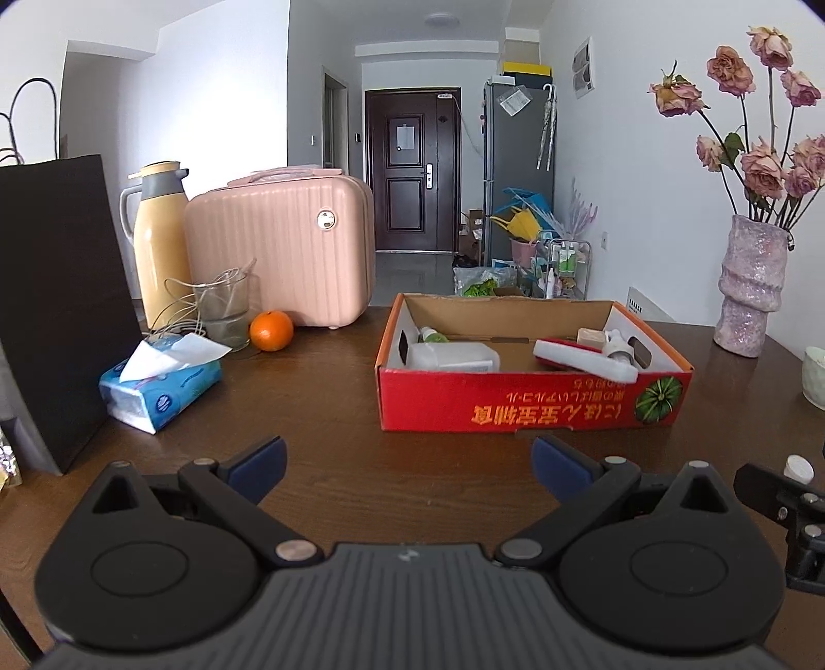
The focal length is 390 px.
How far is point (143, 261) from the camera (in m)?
0.567
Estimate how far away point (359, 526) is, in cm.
26.3
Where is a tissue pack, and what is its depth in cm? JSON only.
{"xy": [150, 403], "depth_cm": 33.6}
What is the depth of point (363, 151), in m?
4.339
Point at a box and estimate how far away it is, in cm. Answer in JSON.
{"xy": [520, 396], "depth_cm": 34.2}
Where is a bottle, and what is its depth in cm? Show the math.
Position in the image: (436, 356)
Endpoints: (407, 357), (499, 357)
Apparent size = 499 - 407 = 92 px
Actual size ≈ 9.3 cm
Distance from the camera = focal length * actual size / apparent size = 390 * 9.3 / 92 = 39.4 cm
